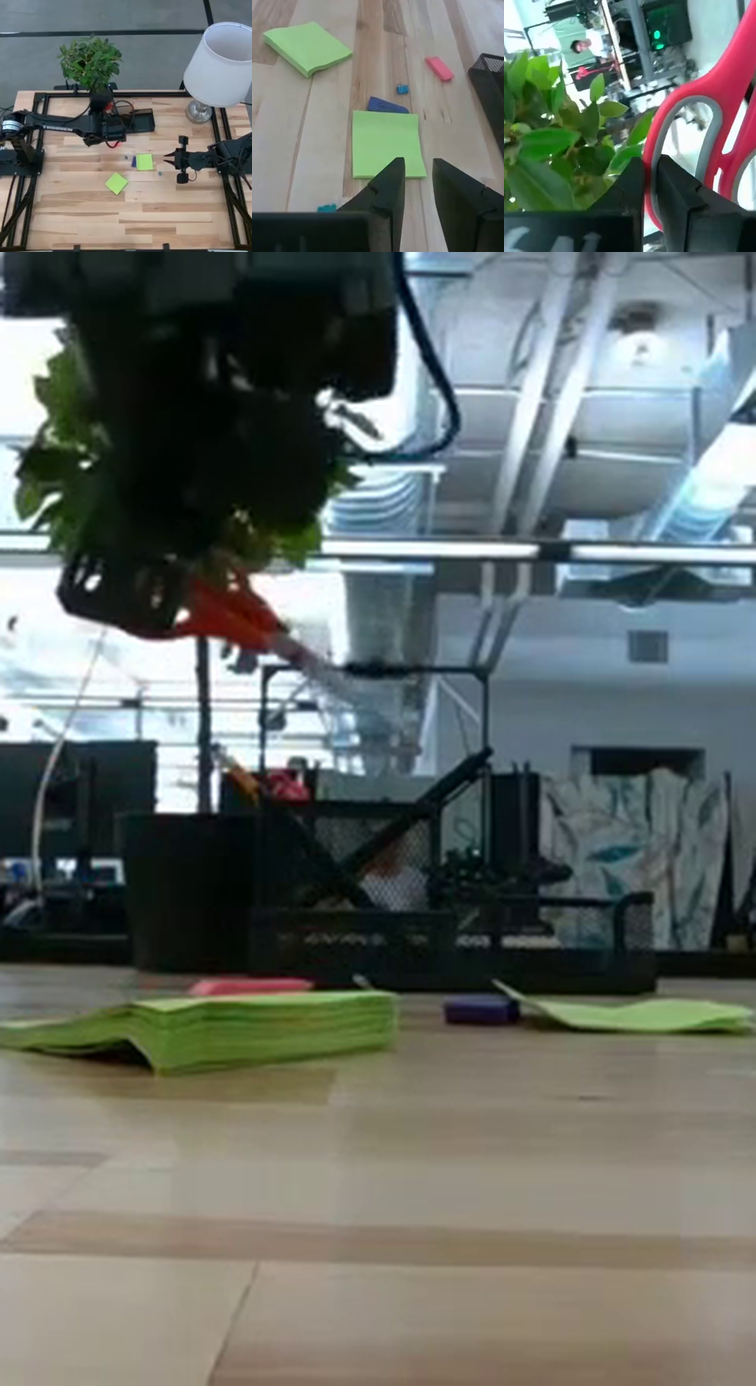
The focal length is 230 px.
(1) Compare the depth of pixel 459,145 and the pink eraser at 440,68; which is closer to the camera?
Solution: pixel 459,145
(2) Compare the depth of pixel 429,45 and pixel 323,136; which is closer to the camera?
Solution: pixel 323,136
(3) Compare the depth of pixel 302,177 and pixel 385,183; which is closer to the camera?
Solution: pixel 385,183
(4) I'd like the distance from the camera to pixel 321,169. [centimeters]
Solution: 21.9 centimetres
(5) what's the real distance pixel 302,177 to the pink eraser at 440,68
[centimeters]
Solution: 24.1 centimetres
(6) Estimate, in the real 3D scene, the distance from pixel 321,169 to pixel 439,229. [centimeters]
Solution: 12.5 centimetres
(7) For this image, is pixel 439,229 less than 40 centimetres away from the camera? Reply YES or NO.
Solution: YES
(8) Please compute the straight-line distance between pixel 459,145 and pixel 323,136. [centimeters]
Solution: 15.7 centimetres
